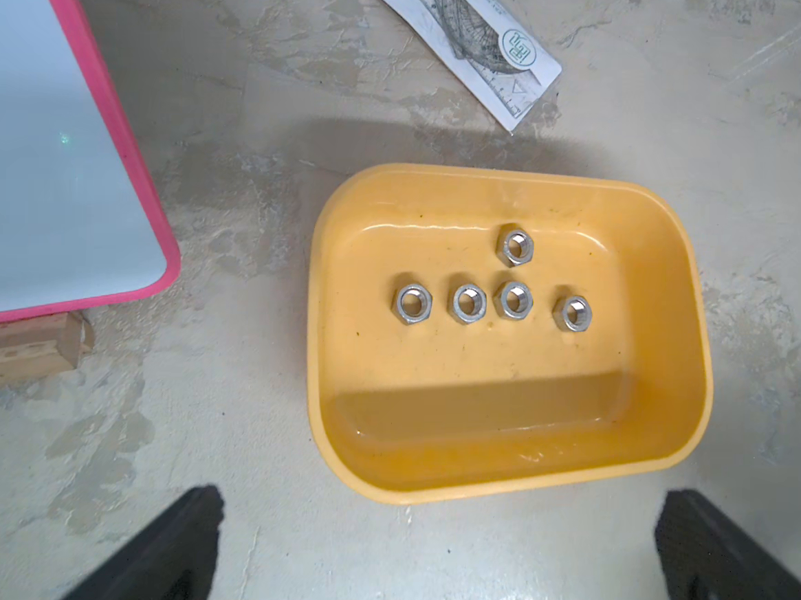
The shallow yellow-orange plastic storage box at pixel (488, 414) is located 213 mm from the end effector's fingertips.
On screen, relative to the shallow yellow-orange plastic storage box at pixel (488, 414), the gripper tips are lower.
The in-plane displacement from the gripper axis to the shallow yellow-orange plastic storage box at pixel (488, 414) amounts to 24 mm to the right and 136 mm down.
